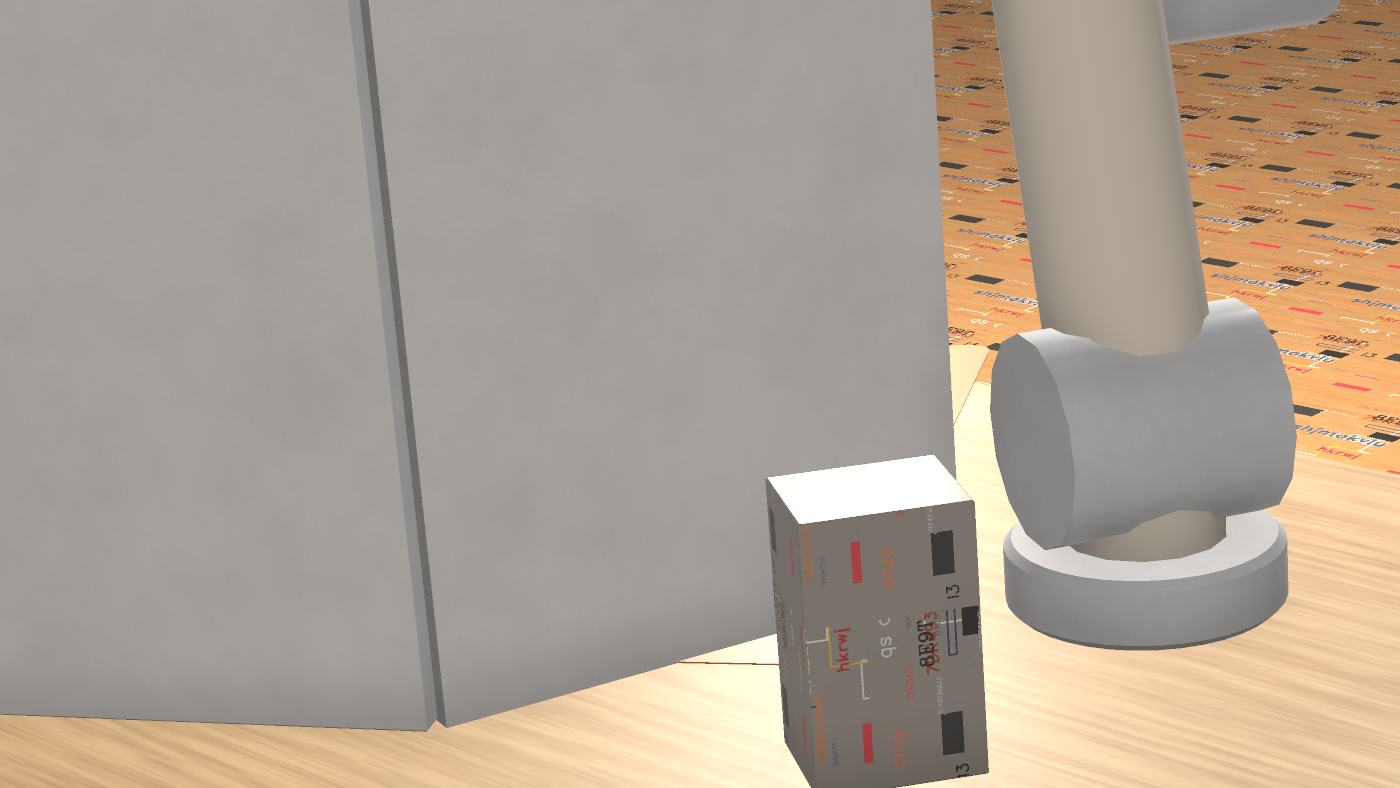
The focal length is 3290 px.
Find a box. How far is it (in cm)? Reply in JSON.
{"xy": [878, 624], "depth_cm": 139.3}
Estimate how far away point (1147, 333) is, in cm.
153.2
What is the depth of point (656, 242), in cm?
150.8
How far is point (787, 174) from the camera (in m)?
1.533
